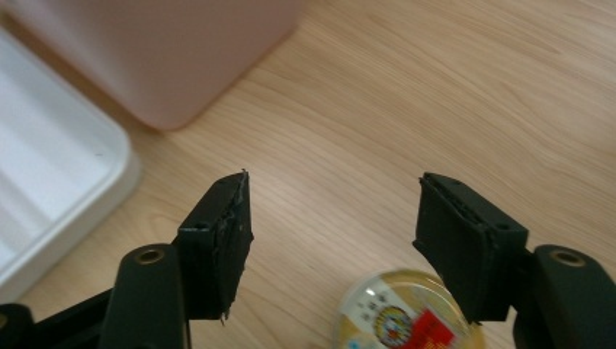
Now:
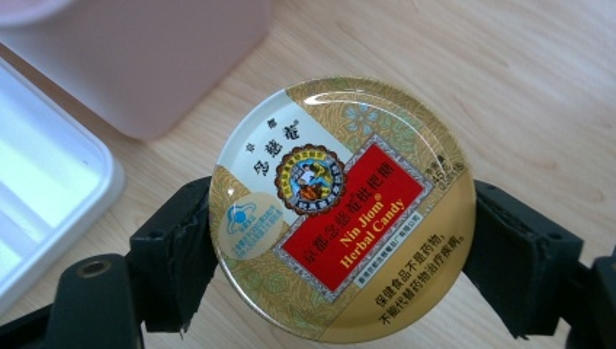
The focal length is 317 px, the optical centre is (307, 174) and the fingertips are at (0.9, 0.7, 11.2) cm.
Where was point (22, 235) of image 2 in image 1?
[16, 226]
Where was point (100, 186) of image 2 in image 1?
[111, 176]
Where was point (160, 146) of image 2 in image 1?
[181, 137]
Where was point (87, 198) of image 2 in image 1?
[94, 188]
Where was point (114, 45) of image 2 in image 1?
out of view
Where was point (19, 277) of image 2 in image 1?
[13, 273]
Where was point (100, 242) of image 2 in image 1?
[109, 242]
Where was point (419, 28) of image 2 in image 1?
[455, 19]
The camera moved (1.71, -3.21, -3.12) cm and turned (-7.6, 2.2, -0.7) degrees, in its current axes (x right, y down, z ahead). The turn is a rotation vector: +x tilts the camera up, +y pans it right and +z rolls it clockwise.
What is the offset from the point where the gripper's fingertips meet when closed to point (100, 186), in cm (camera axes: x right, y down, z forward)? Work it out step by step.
Same point in image 1: (111, 176)
Lens distortion: small
Without the rotation = (111, 176) rotated by (7.6, -2.2, 0.7) degrees = (92, 131)
Parallax in y = 131 - 186 = -55 px
Pixels from centre = 131 - 174 = -43 px
Depth = (focal length × move down - pixels from centre × move ahead) / parallax = (317 × (-3.21) - (-43) × (-3.12)) / (-55) = (-1017.57 - 134.16) / (-55) = -1151.73 / (-55) = 20.9 cm
Right of the camera ≈ -13.8 cm
Down from the camera ≈ 0.9 cm
Offset = (right, down, depth) - fingertips = (-13.8, 0.9, 20.9) - (0.9, 0.7, 11.2) = (-14.7, 0.2, 9.7) cm
Is that point where the fingertips would close? no
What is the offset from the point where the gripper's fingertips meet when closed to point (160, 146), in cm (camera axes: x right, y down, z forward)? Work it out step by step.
Same point in image 1: (181, 137)
Lens distortion: small
Without the rotation = (181, 137) rotated by (7.6, -2.2, 0.7) degrees = (164, 91)
Parallax in y = 91 - 146 = -55 px
Pixels from centre = 91 - 174 = -83 px
Depth = (focal length × move down - pixels from centre × move ahead) / parallax = (317 × (-3.21) - (-83) × (-3.12)) / (-55) = (-1017.57 - 258.96) / (-55) = -1276.53 / (-55) = 23.2 cm
Right of the camera = (x - centre x) × depth / focal length = (160 - 307) × 23.2 / 317 = -10.8 cm
Down from the camera = (y - centre y) × depth / focal length = (146 - 174) × 23.2 / 317 = -2.0 cm
Offset = (right, down, depth) - fingertips = (-10.8, -2.0, 23.2) - (0.9, 0.7, 11.2) = (-11.7, -2.7, 12.0) cm
Is that point where the fingertips would close? no
